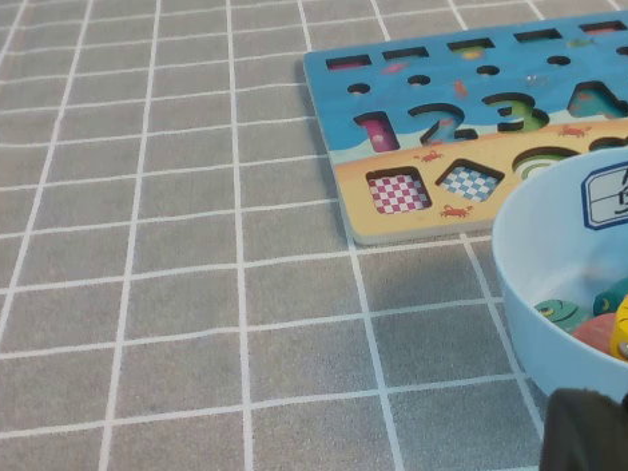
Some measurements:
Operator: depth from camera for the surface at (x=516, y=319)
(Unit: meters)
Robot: 0.262
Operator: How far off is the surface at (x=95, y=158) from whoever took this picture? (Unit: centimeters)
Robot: 42.4
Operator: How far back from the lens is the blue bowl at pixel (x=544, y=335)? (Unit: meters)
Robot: 0.243
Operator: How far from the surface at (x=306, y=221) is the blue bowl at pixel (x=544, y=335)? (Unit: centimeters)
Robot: 14.8
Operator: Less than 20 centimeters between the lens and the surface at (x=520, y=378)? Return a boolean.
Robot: False
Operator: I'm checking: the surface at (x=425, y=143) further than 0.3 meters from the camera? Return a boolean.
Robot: True
